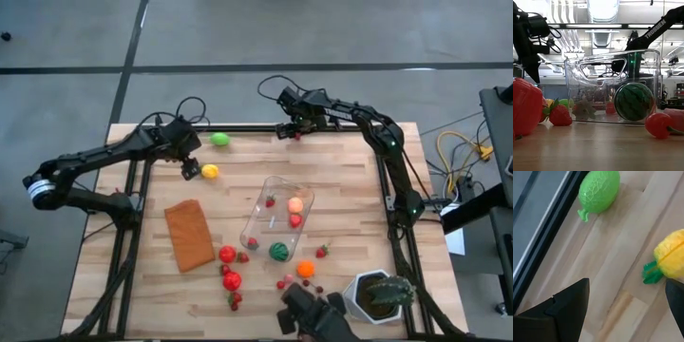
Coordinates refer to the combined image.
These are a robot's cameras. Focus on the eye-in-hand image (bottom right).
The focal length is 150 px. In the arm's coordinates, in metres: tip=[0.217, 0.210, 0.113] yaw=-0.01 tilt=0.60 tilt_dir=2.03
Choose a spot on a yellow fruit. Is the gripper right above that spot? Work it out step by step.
Yellow fruit: at (677, 256)
Where the gripper would land: (645, 285)
Gap right in the picture ≈ 0.040 m
Gap up in the picture ≈ 0.029 m
Picture right, in the arm's axes = (cos(yaw), sin(yaw)) = (cos(-0.01), sin(-0.01)) = (1.000, -0.010)
Picture up, in the arm's axes = (-sin(yaw), cos(yaw)) = (0.010, 1.000)
Move = gap right × picture right + gap up × picture up = 0.040 × (1.000, -0.010) + 0.029 × (0.010, 1.000) = (0.040, 0.029) m
New position = tip + move = (0.217, 0.210) + (0.040, 0.029) = (0.257, 0.239) m
Distance to move = √(0.040² + 0.029²) = 0.049 m
Lined up (within 0.02 m)? 0.049 ≥ 0.02, so no
